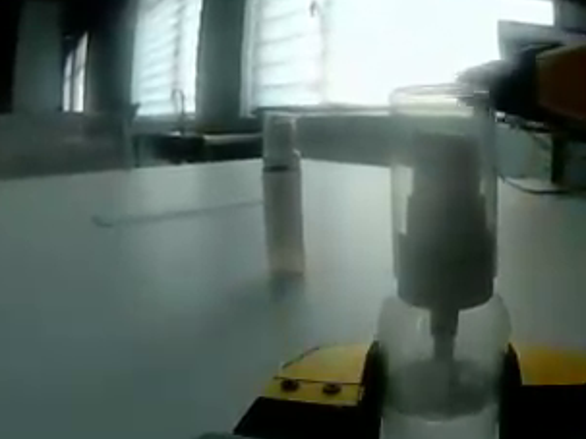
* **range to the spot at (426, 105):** 0.08 meters
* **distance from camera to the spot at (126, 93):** 4.03 meters
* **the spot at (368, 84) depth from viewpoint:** 1.63 meters
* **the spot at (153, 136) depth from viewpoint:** 2.46 meters
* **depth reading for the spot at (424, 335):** 0.09 meters
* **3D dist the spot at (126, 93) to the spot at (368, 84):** 3.29 meters
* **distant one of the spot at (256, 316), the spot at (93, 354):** the spot at (256, 316)
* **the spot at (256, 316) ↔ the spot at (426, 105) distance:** 0.20 meters
